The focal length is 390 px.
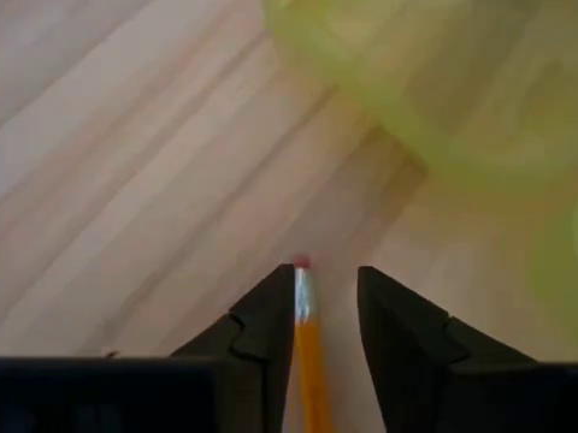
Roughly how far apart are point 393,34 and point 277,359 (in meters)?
0.152

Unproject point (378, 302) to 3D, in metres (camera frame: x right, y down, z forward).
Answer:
(0.020, 0.019, 0.084)

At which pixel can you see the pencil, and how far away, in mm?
(310, 349), 124 mm

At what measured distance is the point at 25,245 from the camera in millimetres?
140

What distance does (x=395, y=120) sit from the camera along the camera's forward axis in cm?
15.4

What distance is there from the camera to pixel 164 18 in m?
0.178

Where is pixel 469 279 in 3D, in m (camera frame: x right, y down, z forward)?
(0.062, 0.022, 0.132)

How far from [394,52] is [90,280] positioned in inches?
5.89

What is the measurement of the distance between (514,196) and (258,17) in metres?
0.133

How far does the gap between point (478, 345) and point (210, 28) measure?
0.551ft

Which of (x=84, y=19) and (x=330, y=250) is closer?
(x=330, y=250)

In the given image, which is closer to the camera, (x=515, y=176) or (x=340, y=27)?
(x=515, y=176)

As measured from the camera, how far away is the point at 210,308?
0.131m

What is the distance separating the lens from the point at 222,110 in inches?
6.27

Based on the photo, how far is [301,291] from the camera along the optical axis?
131 mm

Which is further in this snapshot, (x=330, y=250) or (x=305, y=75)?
(x=305, y=75)

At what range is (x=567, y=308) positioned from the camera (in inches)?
5.05

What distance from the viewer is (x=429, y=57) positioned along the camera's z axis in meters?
0.165
